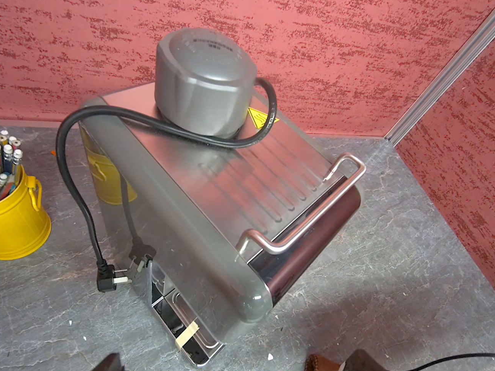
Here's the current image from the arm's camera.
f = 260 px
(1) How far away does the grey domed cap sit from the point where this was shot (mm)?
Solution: 169mm
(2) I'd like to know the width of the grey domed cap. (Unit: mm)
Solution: 71mm
